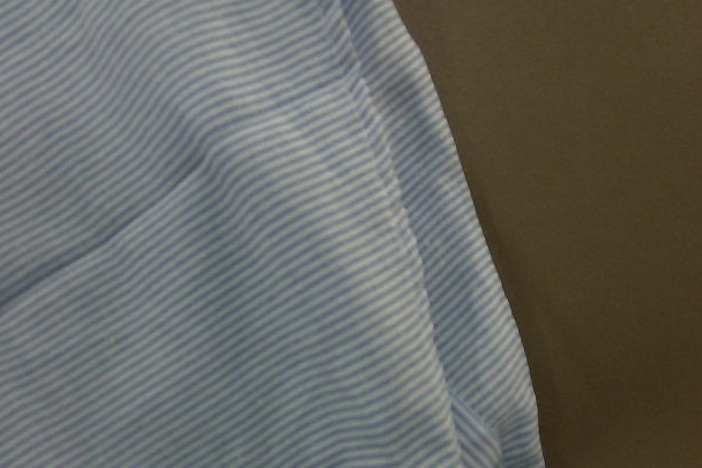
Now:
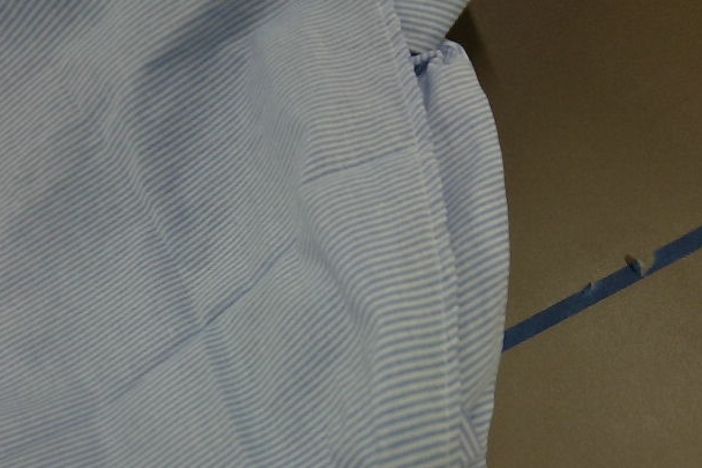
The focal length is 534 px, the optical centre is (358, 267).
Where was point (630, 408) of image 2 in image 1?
out of view
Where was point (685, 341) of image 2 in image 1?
out of view
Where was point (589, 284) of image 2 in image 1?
out of view
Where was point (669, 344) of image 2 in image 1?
out of view
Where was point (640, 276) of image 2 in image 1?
out of view
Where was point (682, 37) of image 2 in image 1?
out of view
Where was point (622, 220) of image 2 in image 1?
out of view
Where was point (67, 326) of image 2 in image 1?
out of view
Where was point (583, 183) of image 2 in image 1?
out of view
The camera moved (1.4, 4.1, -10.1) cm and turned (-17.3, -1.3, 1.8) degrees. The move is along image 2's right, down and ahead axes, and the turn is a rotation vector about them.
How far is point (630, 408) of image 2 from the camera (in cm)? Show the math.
In image 1: out of view, so can't triangulate
Depth ≈ 27.6 cm
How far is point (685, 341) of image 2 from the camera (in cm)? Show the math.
In image 1: out of view, so can't triangulate
Depth ≈ 26.9 cm
